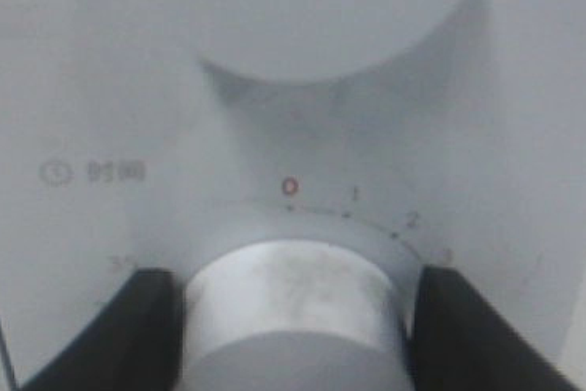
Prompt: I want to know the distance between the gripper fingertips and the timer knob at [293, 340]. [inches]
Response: 0.7

